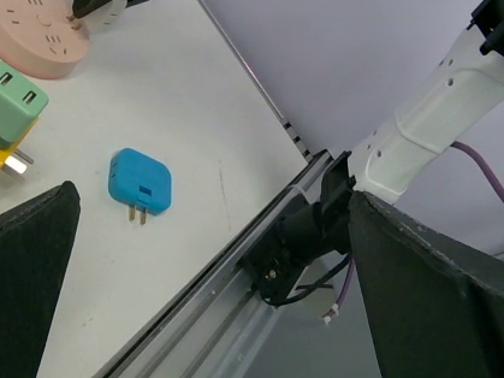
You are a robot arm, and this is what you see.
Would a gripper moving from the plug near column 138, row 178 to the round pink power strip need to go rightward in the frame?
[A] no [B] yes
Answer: [A] no
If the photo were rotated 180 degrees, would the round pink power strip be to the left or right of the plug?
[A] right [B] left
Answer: [A] right
